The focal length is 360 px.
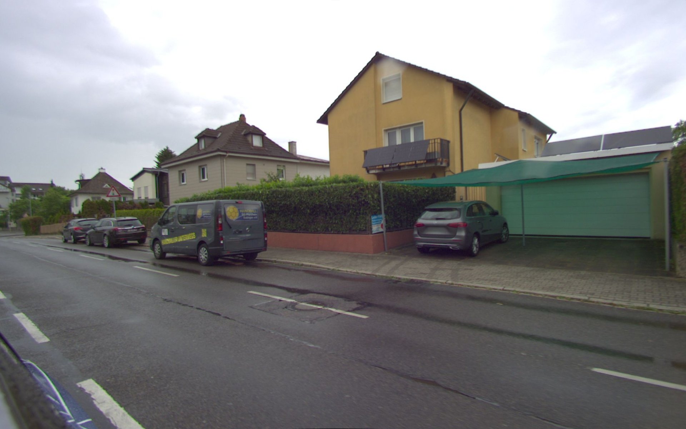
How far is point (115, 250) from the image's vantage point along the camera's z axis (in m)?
17.5

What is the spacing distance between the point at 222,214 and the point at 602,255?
10.5m

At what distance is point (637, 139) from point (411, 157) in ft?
26.1

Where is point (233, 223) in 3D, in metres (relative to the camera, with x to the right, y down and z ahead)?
(-3.11, 0.29, 10.67)

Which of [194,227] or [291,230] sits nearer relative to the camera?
[194,227]

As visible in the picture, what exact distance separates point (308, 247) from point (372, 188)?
11.5ft

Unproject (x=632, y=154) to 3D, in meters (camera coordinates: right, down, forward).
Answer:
(9.29, -1.80, 11.24)

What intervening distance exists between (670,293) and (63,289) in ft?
38.2

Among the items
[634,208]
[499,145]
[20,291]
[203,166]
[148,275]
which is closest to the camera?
[20,291]

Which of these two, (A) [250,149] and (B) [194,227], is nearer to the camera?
(B) [194,227]

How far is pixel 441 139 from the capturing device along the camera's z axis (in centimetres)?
1721

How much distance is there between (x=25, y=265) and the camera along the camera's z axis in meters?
12.2

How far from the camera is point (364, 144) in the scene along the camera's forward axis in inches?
785

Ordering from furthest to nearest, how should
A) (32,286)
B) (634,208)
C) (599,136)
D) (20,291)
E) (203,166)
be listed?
1. (203,166)
2. (599,136)
3. (634,208)
4. (32,286)
5. (20,291)

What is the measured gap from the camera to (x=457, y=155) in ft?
55.2

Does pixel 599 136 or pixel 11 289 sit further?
pixel 599 136

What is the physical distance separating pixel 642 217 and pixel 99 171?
71645 mm

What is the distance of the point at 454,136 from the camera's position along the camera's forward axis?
54.5 ft

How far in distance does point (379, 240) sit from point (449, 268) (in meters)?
3.10

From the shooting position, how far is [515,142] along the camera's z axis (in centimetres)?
1968

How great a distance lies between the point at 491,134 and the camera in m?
20.5

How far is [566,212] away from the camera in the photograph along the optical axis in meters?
12.7

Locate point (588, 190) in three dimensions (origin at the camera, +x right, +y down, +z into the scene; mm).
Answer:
(8657, -775, 12289)
